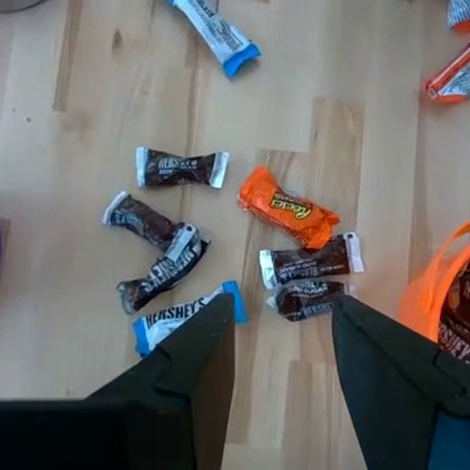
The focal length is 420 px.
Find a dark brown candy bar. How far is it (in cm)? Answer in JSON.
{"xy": [166, 169], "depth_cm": 33.3}
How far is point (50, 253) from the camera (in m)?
0.346
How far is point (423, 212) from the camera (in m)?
0.339
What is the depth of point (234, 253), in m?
0.341
